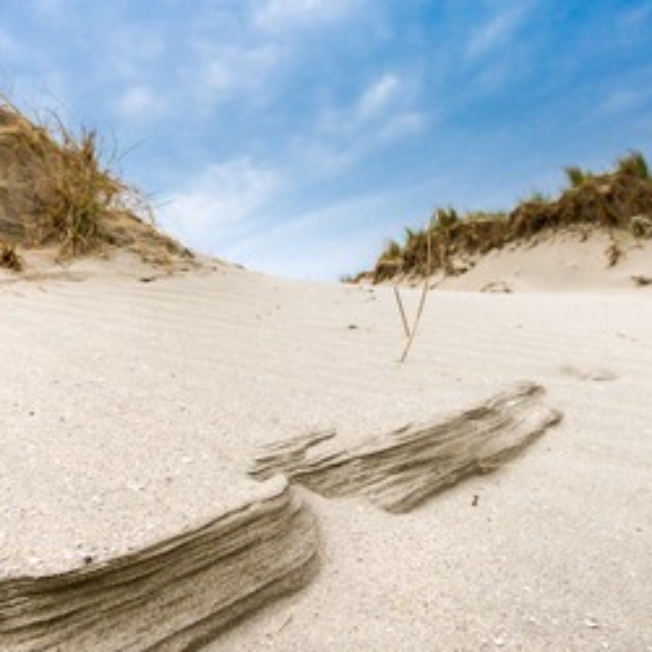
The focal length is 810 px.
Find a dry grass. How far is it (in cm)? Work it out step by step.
Pixel: (79, 191)
Edges: (58, 118), (87, 251)
Size in pixels = √((87 - 58)² + (251 - 118)²) = 136 px
Physical size ≈ 70.0 cm
Distance = focal length × physical size / size in pixels = 810 × 70.0 / 136 = 416.9 cm
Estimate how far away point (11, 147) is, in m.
4.452
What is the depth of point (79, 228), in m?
4.108
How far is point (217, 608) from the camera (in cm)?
146.6
